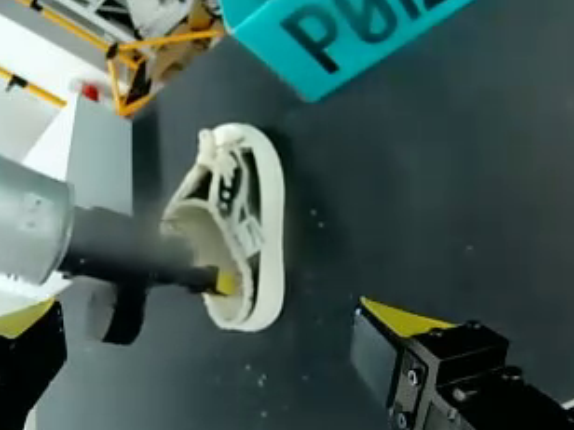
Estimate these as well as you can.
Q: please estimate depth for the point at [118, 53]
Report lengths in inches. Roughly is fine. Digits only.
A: 88
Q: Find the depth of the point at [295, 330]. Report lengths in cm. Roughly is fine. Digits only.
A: 40
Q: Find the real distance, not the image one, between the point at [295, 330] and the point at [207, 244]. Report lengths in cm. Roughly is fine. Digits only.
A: 13
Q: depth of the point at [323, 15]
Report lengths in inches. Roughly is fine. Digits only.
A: 15
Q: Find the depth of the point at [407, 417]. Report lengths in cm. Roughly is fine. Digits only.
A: 8
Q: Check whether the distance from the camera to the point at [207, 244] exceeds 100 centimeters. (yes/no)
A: No
